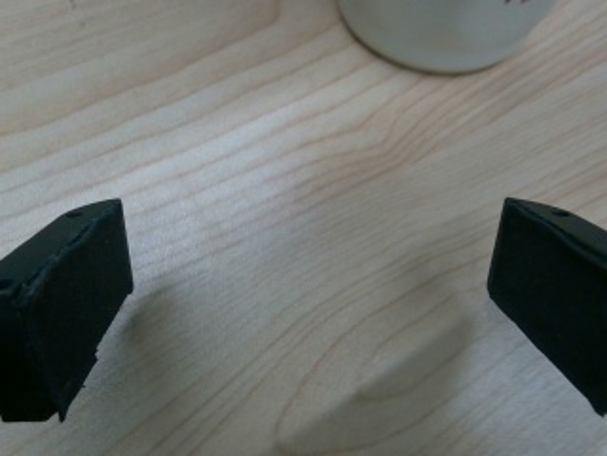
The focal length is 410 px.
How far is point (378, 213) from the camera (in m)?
0.117
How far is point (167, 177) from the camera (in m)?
0.119
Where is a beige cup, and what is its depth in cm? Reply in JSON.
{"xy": [439, 35], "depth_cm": 12.8}
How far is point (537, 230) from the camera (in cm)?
7.6
